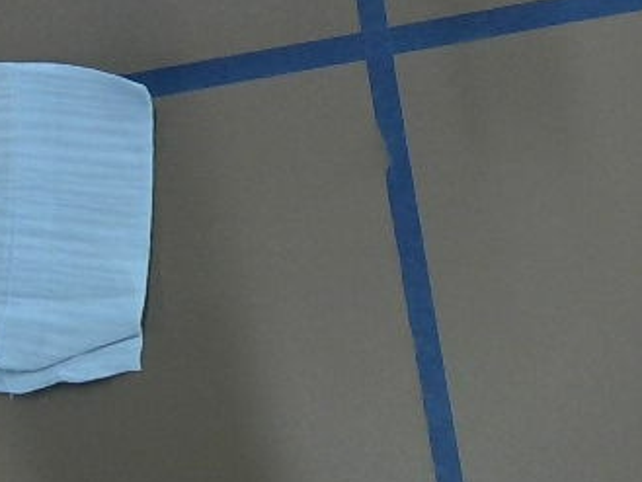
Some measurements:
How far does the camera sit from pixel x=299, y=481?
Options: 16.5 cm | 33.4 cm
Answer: 33.4 cm
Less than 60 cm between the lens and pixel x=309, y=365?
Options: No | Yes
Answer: Yes
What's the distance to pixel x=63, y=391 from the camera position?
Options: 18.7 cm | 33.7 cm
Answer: 33.7 cm
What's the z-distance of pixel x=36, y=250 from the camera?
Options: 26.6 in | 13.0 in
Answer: 13.0 in
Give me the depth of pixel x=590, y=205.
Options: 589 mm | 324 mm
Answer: 324 mm
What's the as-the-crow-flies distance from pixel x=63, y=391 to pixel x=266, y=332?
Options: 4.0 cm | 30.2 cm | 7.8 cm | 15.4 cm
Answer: 7.8 cm
